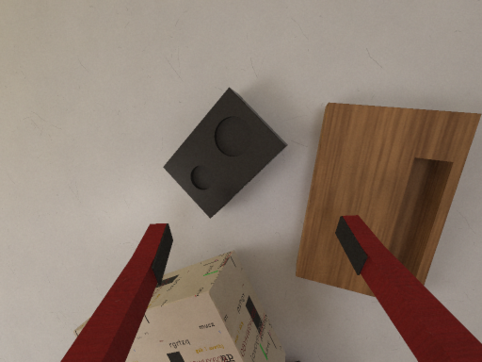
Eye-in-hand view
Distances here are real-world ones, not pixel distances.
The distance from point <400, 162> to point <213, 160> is 129mm.
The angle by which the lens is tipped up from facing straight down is 19°.
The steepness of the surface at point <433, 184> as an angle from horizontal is 89°.
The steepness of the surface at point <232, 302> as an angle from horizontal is 90°.
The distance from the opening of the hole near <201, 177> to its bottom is 4mm.
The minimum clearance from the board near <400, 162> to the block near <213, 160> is 23mm.
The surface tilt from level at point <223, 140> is 1°.
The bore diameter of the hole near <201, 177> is 20mm.
